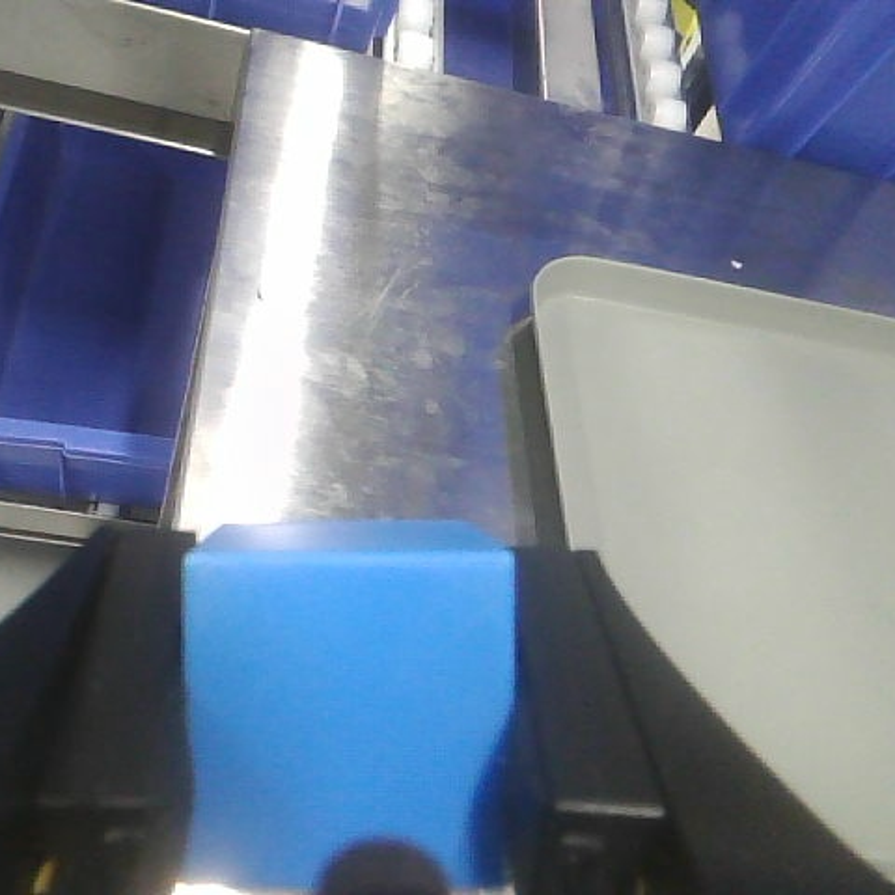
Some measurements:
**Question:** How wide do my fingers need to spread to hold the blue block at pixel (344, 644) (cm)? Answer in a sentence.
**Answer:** The breadth of the blue block at pixel (344, 644) is about 3.3 centimetres.

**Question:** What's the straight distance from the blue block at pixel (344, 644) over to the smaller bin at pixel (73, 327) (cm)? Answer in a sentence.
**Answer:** As the crow flies, the blue block at pixel (344, 644) to the smaller bin at pixel (73, 327) is 101.2 centimetres.

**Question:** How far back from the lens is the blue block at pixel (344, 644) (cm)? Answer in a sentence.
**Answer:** The blue block at pixel (344, 644) has a depth from the camera of 9.2 centimetres.

